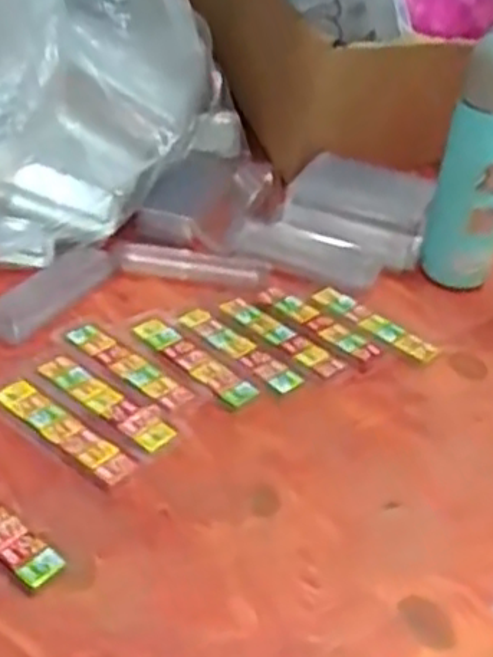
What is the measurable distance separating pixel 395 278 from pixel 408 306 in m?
0.030

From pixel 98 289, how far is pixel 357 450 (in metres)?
0.267

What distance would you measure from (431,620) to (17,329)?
14.77 inches

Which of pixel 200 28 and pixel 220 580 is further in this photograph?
pixel 200 28

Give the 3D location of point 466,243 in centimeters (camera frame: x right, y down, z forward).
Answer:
(19.2, -7.4, 73.5)

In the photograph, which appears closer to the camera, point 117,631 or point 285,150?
point 117,631

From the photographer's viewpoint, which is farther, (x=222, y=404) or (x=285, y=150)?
(x=285, y=150)

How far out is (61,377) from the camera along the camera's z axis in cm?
60.2

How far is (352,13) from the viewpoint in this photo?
784mm

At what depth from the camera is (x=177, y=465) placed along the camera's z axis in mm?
549

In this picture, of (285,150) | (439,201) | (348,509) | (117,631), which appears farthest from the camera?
(285,150)

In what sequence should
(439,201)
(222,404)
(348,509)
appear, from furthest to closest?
(439,201) > (222,404) > (348,509)

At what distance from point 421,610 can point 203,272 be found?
37.1 cm

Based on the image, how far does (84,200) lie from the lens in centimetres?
72.2

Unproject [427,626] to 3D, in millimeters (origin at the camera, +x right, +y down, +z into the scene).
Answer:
(102, 168, 469)

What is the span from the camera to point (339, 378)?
2.105 feet

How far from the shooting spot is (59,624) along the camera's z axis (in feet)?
1.469

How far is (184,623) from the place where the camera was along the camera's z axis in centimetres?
46.2

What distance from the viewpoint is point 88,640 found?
44.3cm

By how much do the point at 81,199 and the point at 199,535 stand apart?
339 millimetres

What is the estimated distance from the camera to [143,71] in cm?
72.6

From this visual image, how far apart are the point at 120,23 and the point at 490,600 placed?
0.508m

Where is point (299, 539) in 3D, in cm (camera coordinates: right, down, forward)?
(3.3, 13.1, 51.3)
